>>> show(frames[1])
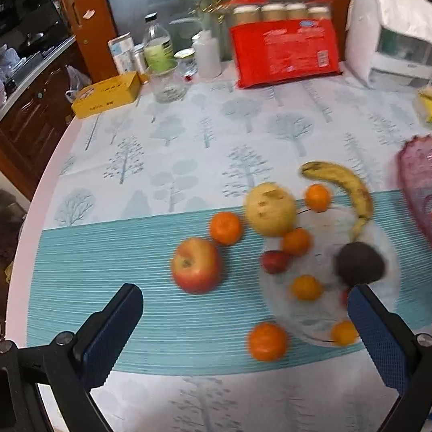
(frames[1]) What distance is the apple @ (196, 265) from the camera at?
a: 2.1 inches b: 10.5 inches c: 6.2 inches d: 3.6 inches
b
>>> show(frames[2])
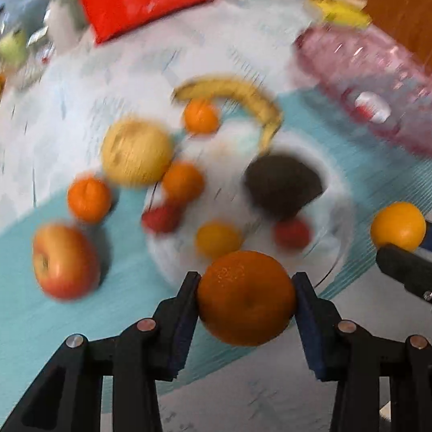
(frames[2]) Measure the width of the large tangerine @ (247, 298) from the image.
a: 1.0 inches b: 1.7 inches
b
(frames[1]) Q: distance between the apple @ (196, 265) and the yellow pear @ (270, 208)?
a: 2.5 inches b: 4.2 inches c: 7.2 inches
b
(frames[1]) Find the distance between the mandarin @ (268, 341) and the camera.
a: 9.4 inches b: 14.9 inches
a
